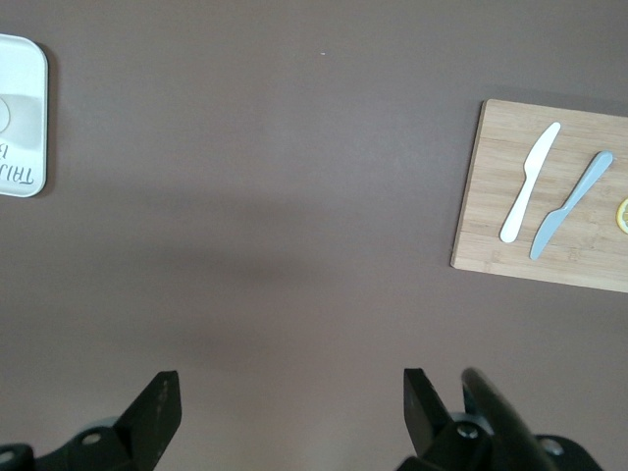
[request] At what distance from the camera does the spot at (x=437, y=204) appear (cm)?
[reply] Approximately 54.9 centimeters.
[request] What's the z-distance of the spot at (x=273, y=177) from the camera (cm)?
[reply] Approximately 54.9 centimeters.
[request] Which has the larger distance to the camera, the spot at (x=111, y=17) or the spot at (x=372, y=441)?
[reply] The spot at (x=372, y=441).
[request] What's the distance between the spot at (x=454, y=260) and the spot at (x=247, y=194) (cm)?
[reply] Approximately 31.6 centimeters.
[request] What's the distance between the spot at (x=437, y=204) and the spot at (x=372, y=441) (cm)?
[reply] Approximately 39.6 centimeters.
